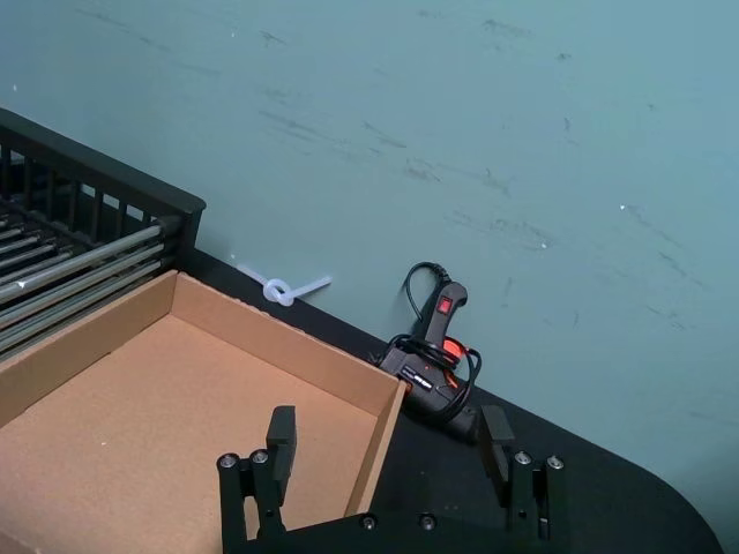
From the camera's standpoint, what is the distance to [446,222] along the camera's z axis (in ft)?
1.267

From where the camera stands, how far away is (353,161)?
1.286 feet

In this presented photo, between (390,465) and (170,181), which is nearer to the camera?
(390,465)

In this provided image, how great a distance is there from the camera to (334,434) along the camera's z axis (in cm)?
32.0

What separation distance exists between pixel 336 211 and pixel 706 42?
11.48 inches

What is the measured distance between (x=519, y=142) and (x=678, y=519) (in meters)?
0.334

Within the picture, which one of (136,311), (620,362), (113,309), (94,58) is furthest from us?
(94,58)

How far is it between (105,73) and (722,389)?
0.622 metres

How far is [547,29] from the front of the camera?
0.317m

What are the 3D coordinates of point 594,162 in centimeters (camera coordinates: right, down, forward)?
(16.5, -9.1, 33.6)

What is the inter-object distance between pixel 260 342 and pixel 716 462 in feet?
1.314

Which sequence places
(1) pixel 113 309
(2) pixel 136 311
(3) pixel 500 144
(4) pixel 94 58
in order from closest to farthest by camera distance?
1. (1) pixel 113 309
2. (2) pixel 136 311
3. (3) pixel 500 144
4. (4) pixel 94 58

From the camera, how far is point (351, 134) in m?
0.385

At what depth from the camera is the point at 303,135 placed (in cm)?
39.8

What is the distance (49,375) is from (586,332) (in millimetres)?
388

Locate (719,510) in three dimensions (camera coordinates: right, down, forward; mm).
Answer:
(311, 204, 404)

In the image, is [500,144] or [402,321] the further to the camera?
[402,321]

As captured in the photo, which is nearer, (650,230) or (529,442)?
(650,230)

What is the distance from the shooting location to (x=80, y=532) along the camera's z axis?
0.213 m

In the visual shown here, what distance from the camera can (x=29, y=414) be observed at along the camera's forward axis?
253 millimetres

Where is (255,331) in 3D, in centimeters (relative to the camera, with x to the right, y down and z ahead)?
(-9.0, 3.7, 35.2)

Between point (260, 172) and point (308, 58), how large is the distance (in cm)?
11.0

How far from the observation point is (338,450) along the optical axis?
1.016 ft
